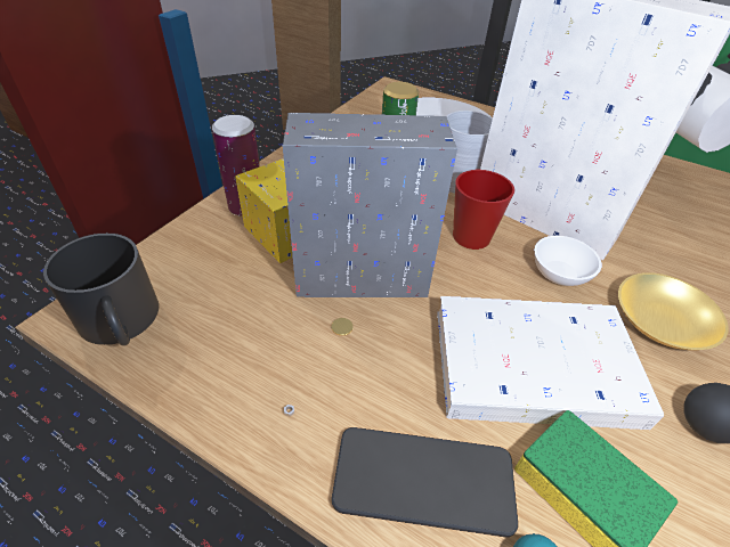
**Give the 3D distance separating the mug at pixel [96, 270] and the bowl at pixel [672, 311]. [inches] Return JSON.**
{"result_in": 27.1}

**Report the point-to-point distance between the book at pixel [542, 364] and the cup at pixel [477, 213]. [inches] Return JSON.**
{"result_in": 8.2}

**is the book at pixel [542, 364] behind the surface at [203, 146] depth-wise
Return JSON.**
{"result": false}

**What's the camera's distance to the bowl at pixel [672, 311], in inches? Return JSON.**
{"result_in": 22.8}

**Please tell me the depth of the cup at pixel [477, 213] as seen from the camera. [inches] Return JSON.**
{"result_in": 23.6}

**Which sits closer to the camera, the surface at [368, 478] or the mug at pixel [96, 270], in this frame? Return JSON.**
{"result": "surface at [368, 478]"}

